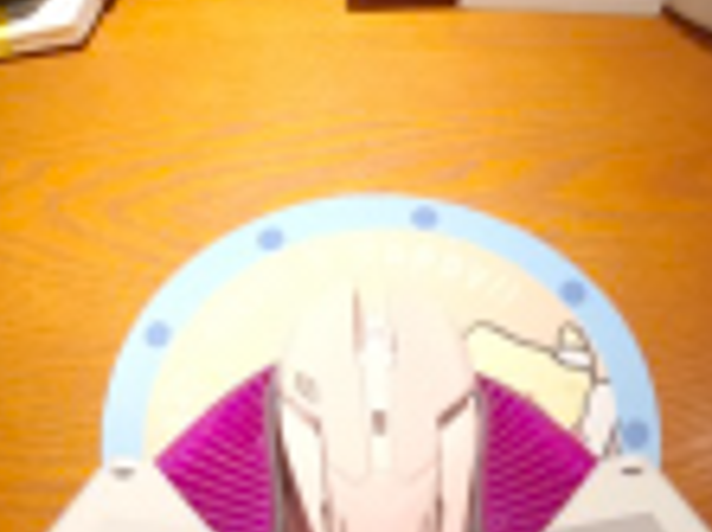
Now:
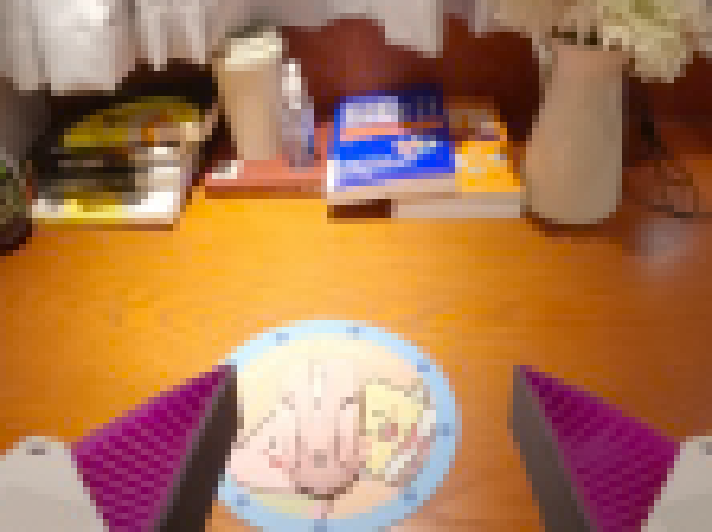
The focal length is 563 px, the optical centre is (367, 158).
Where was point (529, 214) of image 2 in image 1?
[672, 15]
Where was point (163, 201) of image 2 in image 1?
[69, 4]
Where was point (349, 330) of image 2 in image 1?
[412, 216]
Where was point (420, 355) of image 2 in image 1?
[558, 265]
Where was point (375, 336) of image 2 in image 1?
[464, 227]
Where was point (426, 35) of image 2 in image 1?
out of view
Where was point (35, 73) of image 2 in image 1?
out of view
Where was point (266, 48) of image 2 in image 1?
out of view
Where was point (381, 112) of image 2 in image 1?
out of view
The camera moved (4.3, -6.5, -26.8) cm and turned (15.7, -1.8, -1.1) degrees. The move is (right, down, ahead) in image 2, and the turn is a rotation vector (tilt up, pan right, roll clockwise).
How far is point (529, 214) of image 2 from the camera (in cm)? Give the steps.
In image 1: (672, 15)
Lens distortion: too large to triangulate
Estimated depth ≈ 62.8 cm
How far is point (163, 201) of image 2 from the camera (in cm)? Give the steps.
In image 1: (69, 4)
Lens distortion: too large to triangulate
Estimated depth ≈ 64.2 cm
